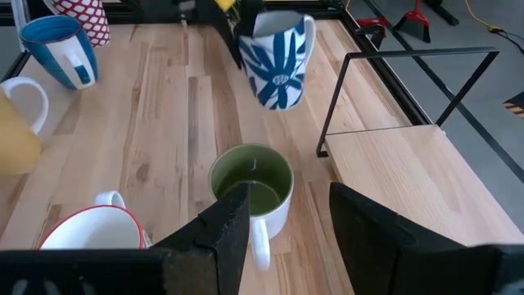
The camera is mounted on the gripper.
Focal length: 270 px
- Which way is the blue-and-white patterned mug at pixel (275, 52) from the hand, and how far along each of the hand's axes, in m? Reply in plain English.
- Relative to the gripper's fingertips, the blue-and-white patterned mug at pixel (275, 52) is positioned 0.00 metres to the left, 0.05 metres up and 0.22 metres forward.
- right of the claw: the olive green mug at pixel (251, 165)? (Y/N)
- N.
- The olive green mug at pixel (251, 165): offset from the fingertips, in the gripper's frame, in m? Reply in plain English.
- The fingertips will meet the olive green mug at pixel (251, 165) after a gripper-frame move of 0.03 metres to the left, 0.09 metres down and 0.22 metres forward.
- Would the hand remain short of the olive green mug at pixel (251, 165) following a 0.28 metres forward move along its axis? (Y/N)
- N.
